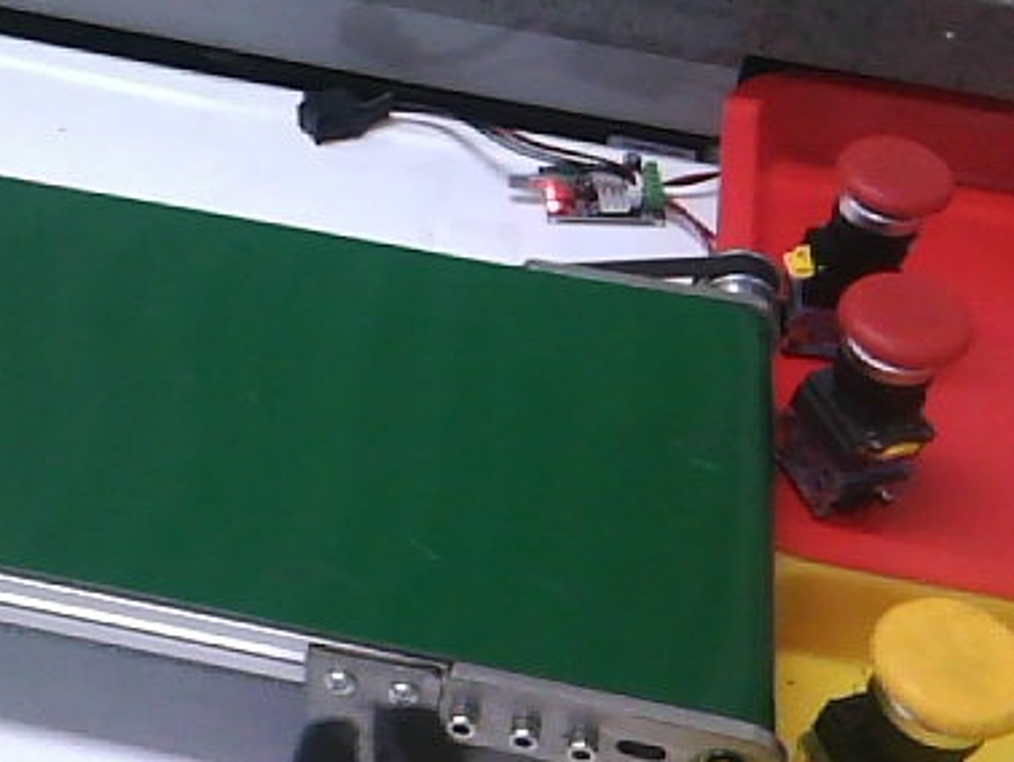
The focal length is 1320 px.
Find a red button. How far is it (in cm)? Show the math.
Position in the image: (889, 173)
Edges: (840, 178), (953, 178)
Span in pixels = 953 - 840 = 113 px
True span: about 3.6 cm
Depth = focal length * true span / span in pixels = 1320 * 3.6 / 113 = 42.1 cm
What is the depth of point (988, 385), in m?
0.473
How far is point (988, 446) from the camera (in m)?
0.453
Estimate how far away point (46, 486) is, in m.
0.340
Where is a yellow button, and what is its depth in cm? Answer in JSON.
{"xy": [953, 669], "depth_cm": 30.6}
